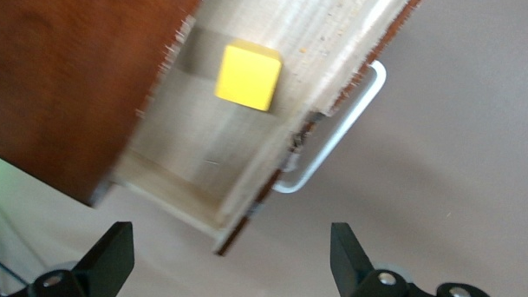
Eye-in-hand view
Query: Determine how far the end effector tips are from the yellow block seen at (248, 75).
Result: 162 millimetres
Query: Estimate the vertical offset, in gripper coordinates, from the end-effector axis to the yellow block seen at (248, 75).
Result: up 77 millimetres
